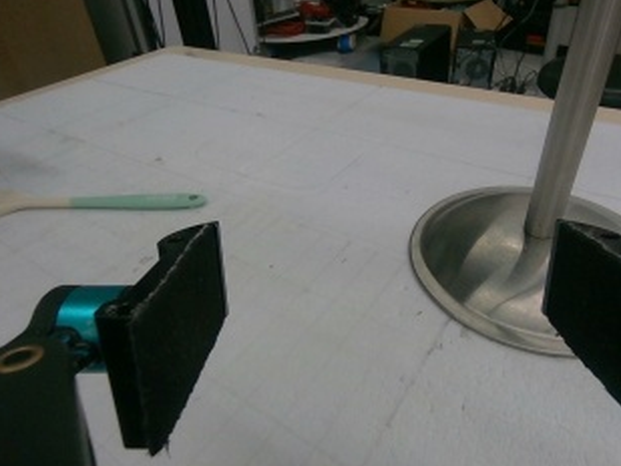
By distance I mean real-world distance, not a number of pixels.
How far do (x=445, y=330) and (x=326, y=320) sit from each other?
61 millimetres

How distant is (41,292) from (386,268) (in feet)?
0.683

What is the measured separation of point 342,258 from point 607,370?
19.5 centimetres

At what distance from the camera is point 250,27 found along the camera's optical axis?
8.868ft

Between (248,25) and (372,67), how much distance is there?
31.56 inches

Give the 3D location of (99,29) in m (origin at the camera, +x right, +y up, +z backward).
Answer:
(-1.096, 1.066, -2.336)

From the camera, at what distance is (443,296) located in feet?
0.758

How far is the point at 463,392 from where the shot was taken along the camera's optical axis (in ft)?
0.618

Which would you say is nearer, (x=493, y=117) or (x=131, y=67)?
(x=493, y=117)

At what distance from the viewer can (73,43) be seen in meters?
1.906

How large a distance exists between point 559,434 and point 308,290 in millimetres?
139

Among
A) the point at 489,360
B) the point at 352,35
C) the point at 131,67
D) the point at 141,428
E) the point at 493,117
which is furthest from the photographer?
the point at 352,35

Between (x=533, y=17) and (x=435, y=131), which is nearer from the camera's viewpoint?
(x=435, y=131)

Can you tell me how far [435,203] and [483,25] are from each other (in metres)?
2.517

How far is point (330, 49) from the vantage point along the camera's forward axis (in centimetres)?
303.6

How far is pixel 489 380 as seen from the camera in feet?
0.628

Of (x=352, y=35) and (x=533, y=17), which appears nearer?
(x=533, y=17)

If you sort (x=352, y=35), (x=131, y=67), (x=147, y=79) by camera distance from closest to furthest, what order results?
(x=147, y=79) < (x=131, y=67) < (x=352, y=35)

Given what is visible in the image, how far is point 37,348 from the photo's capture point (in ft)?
0.212

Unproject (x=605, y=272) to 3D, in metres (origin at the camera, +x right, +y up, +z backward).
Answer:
(0.055, -0.007, -0.077)

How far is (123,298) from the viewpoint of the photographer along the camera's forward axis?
0.230ft

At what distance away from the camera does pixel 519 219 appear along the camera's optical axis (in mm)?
267

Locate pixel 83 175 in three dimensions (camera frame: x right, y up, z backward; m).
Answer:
(-0.197, 0.050, -0.392)
